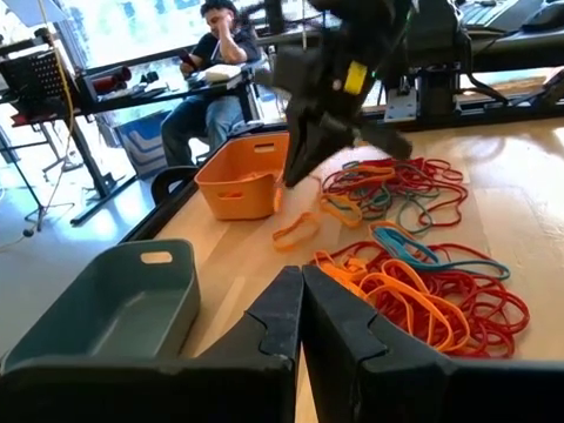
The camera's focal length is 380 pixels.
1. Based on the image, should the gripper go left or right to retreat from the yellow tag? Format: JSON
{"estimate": "left"}
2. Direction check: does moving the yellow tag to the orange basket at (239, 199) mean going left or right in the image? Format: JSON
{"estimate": "left"}
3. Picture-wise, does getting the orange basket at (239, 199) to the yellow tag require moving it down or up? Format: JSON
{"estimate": "up"}
